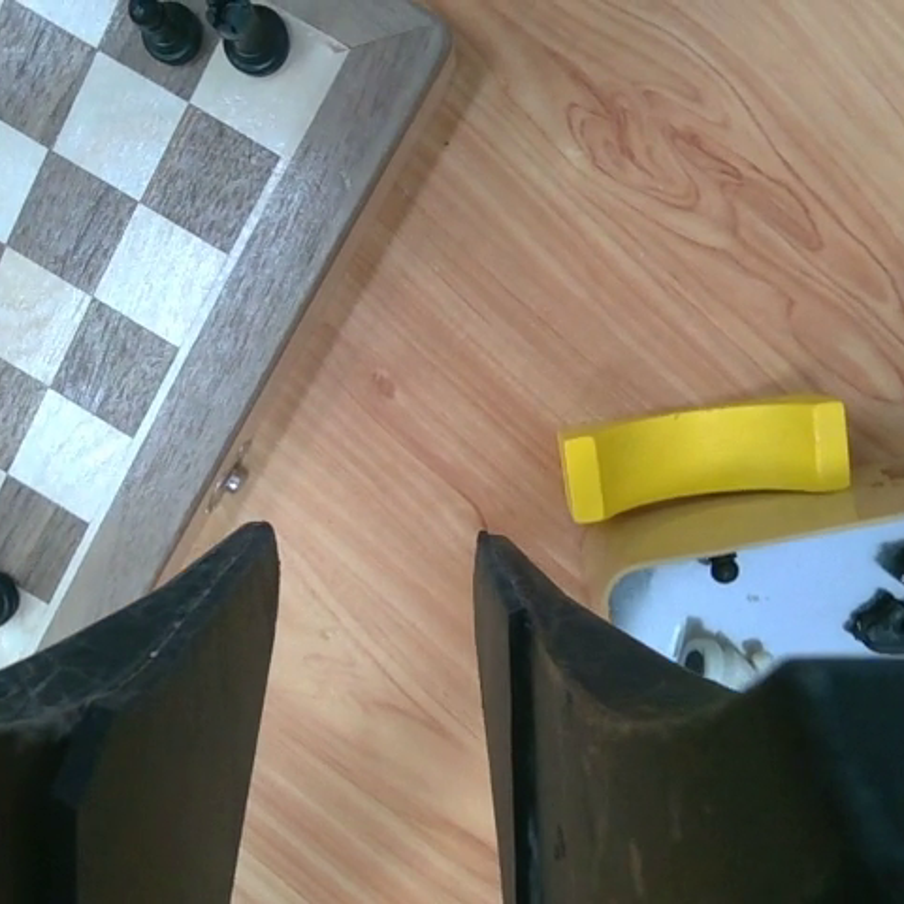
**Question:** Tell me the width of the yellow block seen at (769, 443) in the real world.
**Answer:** 1.0 inches

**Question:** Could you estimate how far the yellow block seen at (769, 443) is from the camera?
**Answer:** 8.9 inches

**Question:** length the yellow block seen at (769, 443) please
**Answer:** 2.9 inches

